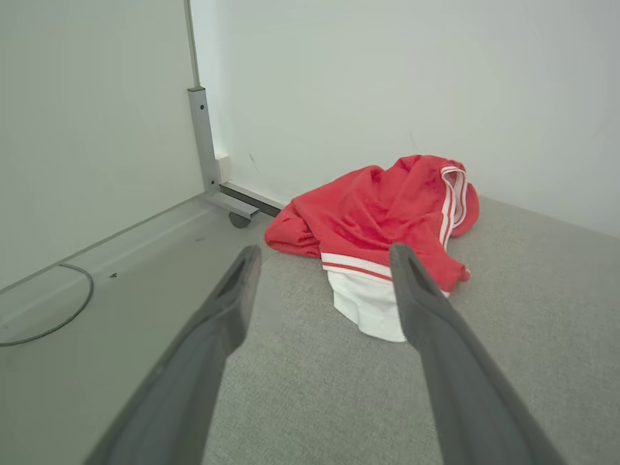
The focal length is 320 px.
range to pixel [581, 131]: 50.7 cm.
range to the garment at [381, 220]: 34.9 cm.
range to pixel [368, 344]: 25.8 cm.
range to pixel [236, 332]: 8.2 cm.
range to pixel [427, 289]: 8.5 cm.
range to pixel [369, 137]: 71.9 cm.
